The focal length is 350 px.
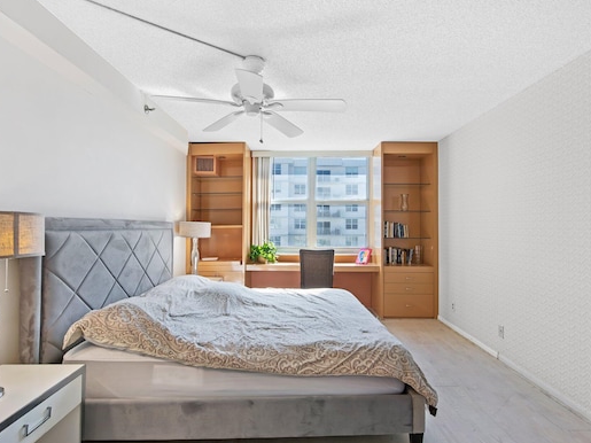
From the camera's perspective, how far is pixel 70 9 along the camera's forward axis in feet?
6.70

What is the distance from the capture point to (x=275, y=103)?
2.76m

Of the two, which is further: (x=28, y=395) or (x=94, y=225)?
(x=94, y=225)

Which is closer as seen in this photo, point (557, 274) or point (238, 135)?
point (557, 274)

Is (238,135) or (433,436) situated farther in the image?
(238,135)

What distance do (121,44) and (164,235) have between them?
6.34 ft

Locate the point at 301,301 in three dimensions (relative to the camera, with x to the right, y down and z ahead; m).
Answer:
(0.05, 0.75, 3.22)

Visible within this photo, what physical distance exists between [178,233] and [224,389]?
2832mm

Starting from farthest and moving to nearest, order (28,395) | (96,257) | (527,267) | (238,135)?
(238,135) → (527,267) → (96,257) → (28,395)

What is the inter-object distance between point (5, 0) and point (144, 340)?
1.92m

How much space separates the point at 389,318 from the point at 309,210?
6.83ft

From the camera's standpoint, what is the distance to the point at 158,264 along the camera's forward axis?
3524 mm

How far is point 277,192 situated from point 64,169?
3649 mm

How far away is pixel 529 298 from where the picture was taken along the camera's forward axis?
297 cm

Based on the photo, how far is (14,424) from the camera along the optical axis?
51.9 inches

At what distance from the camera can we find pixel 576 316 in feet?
8.07

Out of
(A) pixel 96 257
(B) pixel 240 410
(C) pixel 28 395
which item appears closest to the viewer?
(C) pixel 28 395

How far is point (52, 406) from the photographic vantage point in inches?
60.8

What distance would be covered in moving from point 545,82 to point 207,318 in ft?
10.8

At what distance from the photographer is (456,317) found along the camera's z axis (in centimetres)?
439

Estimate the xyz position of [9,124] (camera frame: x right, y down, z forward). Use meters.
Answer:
(-1.57, -0.53, 1.92)

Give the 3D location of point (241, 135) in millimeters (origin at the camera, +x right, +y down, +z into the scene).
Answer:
(-719, -1138, 4664)

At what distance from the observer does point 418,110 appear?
3.69 m
